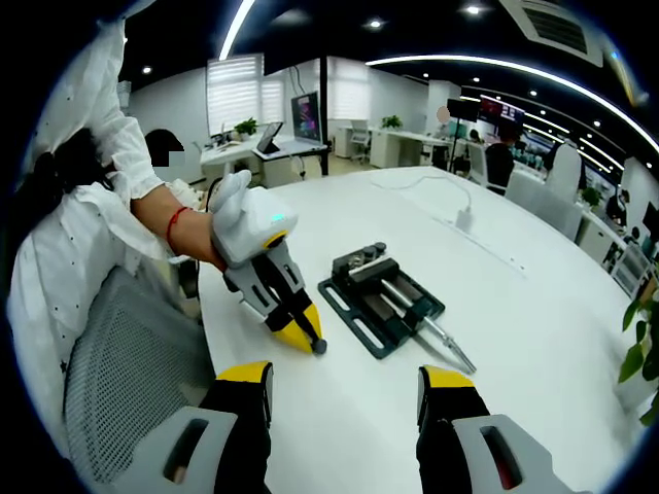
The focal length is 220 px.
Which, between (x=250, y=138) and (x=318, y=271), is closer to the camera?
(x=318, y=271)

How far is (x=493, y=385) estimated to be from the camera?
0.20 m

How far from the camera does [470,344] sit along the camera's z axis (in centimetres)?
25.2

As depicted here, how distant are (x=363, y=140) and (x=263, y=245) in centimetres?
424.2

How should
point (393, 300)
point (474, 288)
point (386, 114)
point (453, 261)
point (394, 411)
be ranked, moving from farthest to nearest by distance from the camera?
point (386, 114) → point (453, 261) → point (474, 288) → point (393, 300) → point (394, 411)

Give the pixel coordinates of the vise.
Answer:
[385,298]

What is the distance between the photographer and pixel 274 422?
176 millimetres

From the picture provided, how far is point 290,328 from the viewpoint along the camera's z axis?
0.734ft

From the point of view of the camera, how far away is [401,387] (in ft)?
0.70

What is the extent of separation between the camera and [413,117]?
4872 mm

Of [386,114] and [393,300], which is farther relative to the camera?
[386,114]

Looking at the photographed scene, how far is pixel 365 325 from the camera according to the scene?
0.28 metres

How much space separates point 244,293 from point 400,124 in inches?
176.36

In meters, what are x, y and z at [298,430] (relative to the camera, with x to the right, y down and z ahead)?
(-0.042, 0.172, 0.171)

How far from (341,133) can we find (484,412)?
15.620ft

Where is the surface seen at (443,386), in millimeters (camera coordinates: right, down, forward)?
(46, 56, 78)

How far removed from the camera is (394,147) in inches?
135.85

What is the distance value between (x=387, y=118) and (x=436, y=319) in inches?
170.97
